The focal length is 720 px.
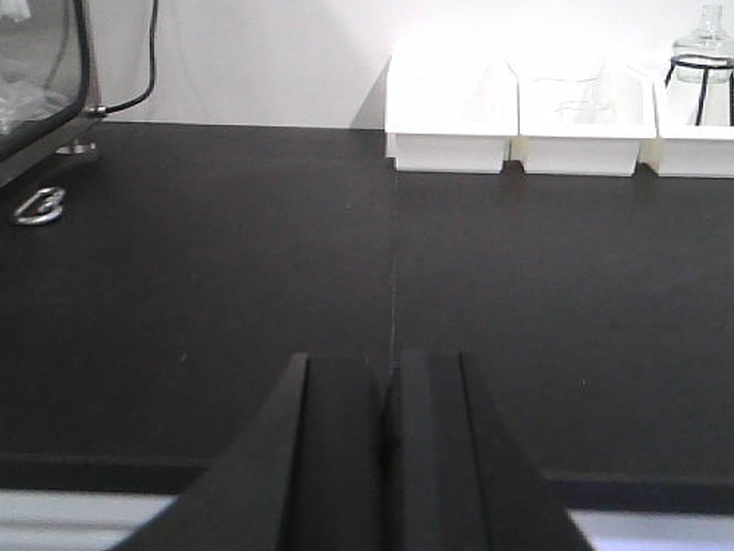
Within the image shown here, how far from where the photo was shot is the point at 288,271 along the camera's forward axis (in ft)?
1.985

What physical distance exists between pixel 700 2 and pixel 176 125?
0.740 m

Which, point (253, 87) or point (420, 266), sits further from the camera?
point (253, 87)

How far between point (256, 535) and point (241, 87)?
1.011 m

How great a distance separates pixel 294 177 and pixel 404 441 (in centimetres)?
75.8

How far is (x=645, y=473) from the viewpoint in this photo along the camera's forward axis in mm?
392

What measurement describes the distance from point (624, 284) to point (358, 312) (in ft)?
0.730

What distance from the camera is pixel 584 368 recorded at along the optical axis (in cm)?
48.2

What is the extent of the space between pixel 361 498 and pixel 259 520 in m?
0.015

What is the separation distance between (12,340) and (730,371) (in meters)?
0.475

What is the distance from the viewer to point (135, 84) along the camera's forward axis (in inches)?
40.37

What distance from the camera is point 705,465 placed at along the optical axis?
0.398 meters

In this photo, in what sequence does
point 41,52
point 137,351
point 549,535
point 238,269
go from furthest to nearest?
point 41,52
point 238,269
point 137,351
point 549,535

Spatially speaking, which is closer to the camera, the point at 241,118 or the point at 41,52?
the point at 41,52

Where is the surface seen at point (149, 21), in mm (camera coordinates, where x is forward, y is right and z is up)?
(985, -298, 348)

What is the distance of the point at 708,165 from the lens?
83.9 centimetres

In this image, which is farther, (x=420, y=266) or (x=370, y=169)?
(x=370, y=169)

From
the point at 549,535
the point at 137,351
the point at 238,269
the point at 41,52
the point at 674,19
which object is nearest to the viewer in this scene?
the point at 549,535

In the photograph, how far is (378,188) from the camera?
801mm

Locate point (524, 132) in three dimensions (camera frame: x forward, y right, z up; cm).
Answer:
(81.7, 18.0, 16.2)

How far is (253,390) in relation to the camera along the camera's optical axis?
45.4cm

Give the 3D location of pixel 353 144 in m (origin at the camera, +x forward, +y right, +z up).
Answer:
(0.958, -0.019, 0.174)

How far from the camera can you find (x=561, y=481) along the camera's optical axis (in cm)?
39.0
